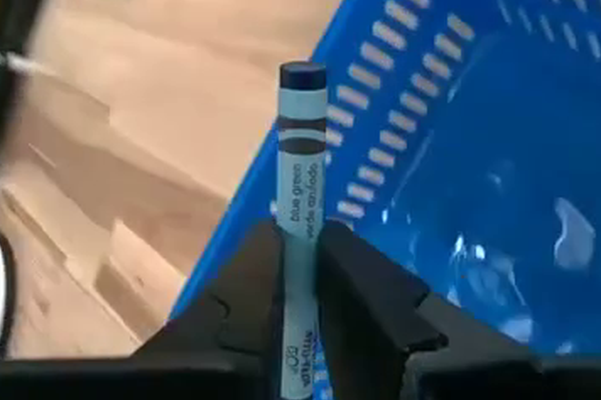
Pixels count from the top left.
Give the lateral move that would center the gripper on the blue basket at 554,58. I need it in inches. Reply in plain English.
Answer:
3.1 in right, more or less.
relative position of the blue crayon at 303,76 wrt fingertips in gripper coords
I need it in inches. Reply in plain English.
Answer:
0.1 in left, 1.4 in up and 0.2 in back, relative to the hand.
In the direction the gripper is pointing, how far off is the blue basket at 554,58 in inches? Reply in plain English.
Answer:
Still 2.6 in.
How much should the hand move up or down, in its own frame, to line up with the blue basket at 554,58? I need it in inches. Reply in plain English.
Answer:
The up/down move of the end effector in its own frame that lines it up with the blue basket at 554,58 is 0.9 in up.
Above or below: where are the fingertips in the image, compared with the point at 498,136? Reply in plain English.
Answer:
The fingertips appear below the point at 498,136 in the image.
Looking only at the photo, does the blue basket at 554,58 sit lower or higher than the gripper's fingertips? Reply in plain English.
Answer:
The blue basket at 554,58 is higher in the photo.
